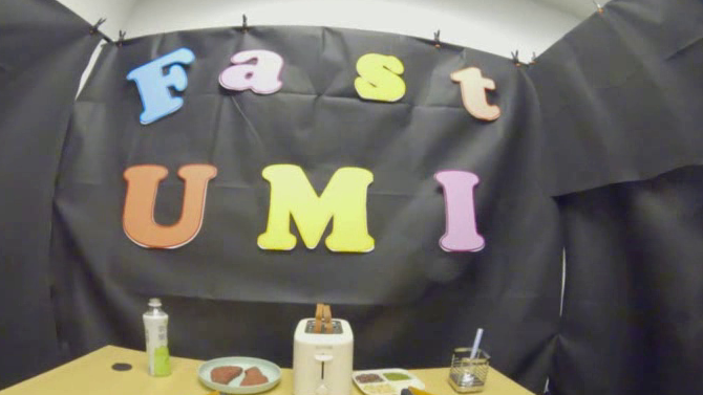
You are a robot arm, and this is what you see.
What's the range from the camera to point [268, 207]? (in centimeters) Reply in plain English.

In this image, the depth of point [268, 207] is roughly 99.9 centimeters.

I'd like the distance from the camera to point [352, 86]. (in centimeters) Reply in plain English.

Looking through the camera, point [352, 86] is about 117.3 centimeters away.

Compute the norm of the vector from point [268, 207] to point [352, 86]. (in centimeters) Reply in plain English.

Going straight from point [268, 207] to point [352, 86] covers 59.0 centimeters.

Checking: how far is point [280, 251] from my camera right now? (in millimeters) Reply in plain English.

The distance between the lens and point [280, 251] is 959 millimeters.

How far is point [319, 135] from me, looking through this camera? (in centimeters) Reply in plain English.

Along the camera's viewing axis, point [319, 135] is 110.2 centimeters out.

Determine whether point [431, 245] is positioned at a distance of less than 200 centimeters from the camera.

yep

